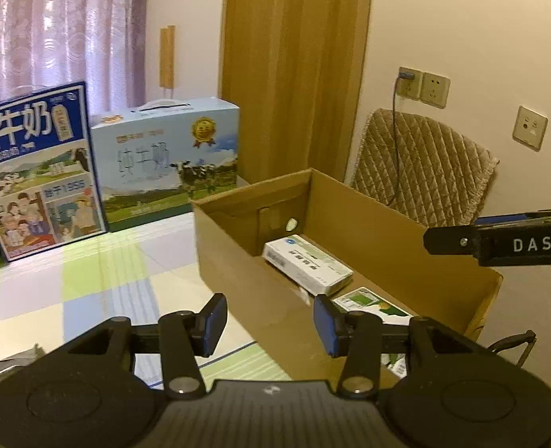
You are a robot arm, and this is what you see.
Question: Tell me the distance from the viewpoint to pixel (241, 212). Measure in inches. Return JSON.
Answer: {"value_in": 17.2}

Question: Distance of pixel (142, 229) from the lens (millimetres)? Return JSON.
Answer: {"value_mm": 520}

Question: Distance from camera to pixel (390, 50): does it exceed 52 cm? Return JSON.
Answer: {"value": true}

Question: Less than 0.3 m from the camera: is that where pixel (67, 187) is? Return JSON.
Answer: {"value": false}

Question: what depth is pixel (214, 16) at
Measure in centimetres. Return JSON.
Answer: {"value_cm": 55.1}

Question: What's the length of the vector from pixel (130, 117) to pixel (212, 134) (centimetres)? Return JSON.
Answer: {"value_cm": 16.2}

